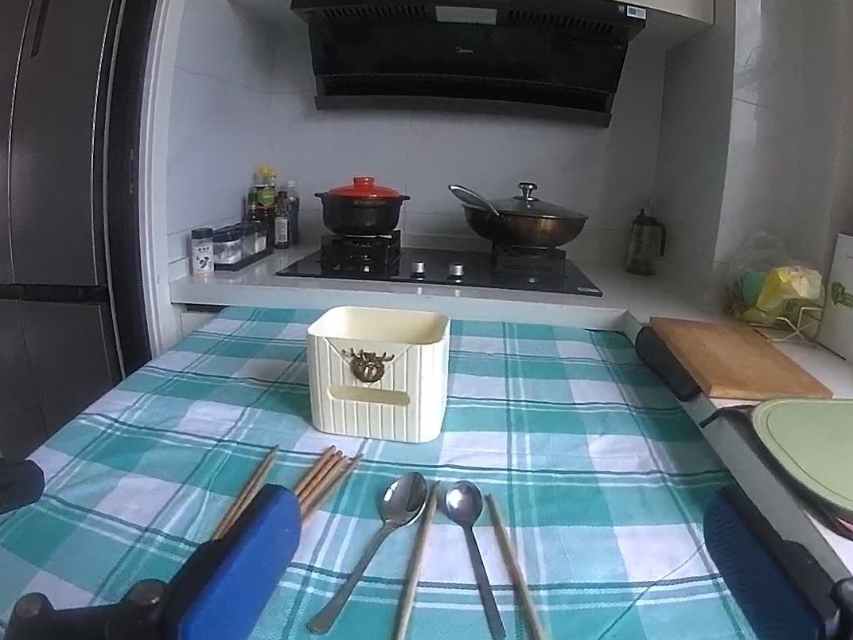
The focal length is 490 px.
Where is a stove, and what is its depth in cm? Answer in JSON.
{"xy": [342, 256], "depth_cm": 117.7}
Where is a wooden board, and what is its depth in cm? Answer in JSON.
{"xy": [731, 360], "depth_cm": 69.7}
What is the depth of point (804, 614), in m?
0.063
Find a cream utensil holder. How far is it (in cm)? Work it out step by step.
Location: (378, 364)
Endpoints: (309, 369), (447, 378)
Apparent span = √((447 − 309)² + (378 − 369)²) = 138 px
Real span ≈ 16.3 cm
Depth = focal length × real span / apparent span = 490 × 16.3 / 138 = 57.9 cm
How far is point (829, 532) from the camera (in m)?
0.338
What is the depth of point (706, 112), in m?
1.074
